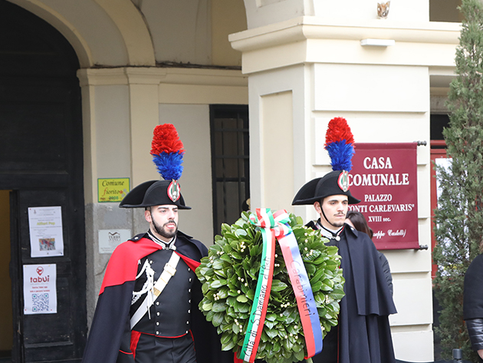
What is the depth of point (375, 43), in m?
8.102
